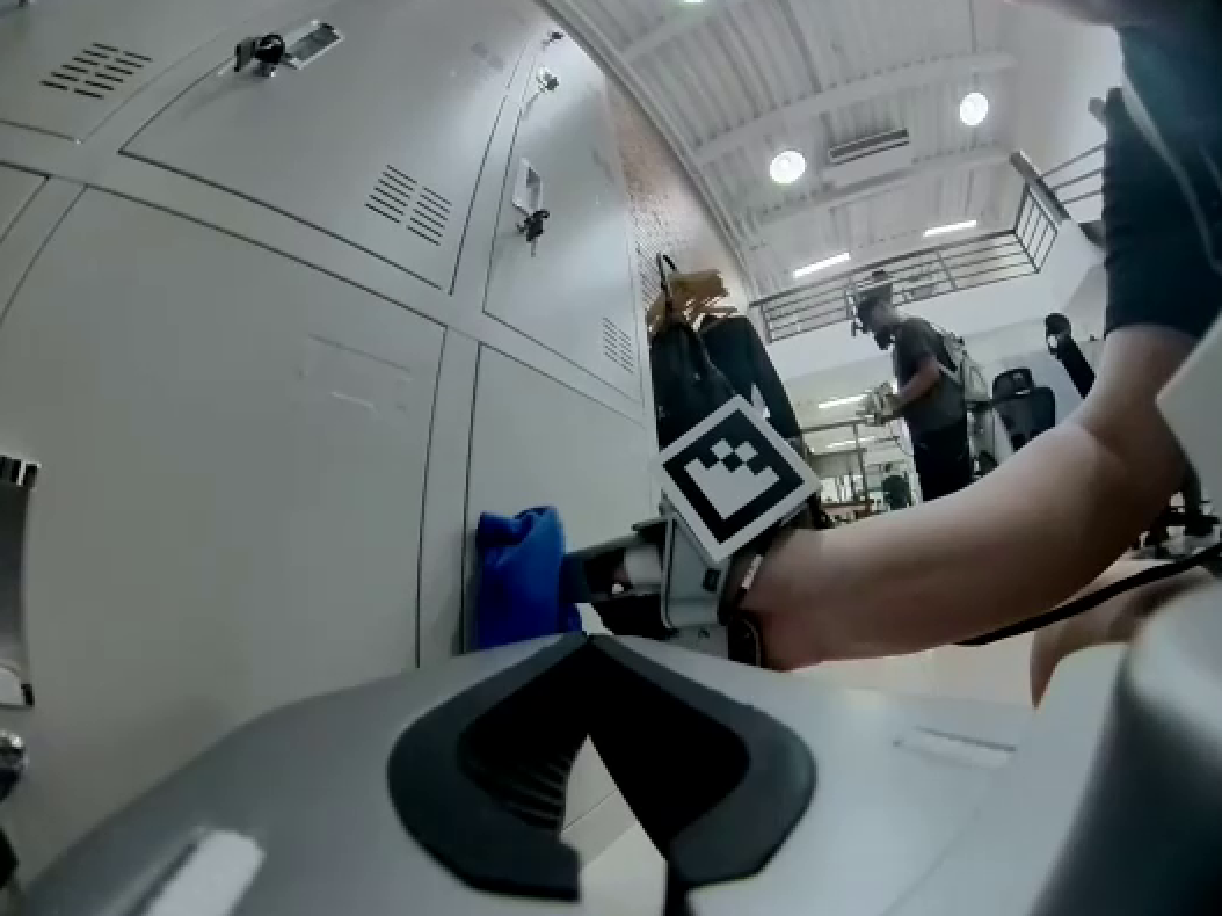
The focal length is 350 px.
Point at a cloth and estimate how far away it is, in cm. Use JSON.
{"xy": [520, 578], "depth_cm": 19.6}
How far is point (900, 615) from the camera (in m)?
0.123
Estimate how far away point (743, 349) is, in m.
1.350
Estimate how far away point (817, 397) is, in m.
3.766
